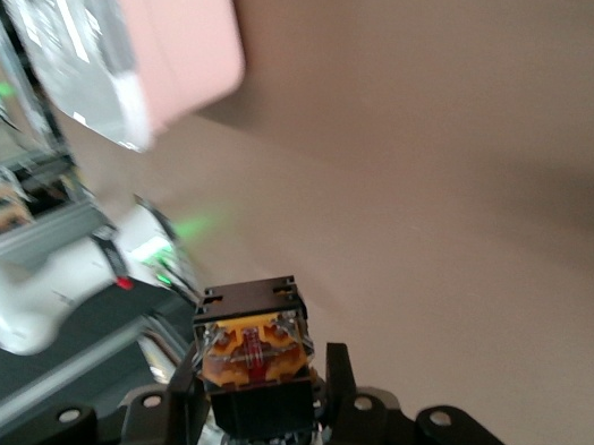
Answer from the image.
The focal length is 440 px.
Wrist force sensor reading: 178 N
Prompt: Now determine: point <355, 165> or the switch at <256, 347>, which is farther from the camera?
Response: Comparing the switch at <256, 347> and point <355, 165>, the more distant object is point <355, 165>.

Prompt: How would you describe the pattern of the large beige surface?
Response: Plain, without a pattern

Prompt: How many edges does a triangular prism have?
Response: A triangular prism has nine edges.

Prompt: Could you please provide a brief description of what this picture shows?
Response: A black gripper holds a small component with a clear casing and an orange interior, with a beige surface, a pink and transparent object, and a white robot arm in view.

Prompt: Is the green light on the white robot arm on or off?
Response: It is on.

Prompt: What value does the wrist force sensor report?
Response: 178 N

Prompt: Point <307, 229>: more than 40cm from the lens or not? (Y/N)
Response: Y

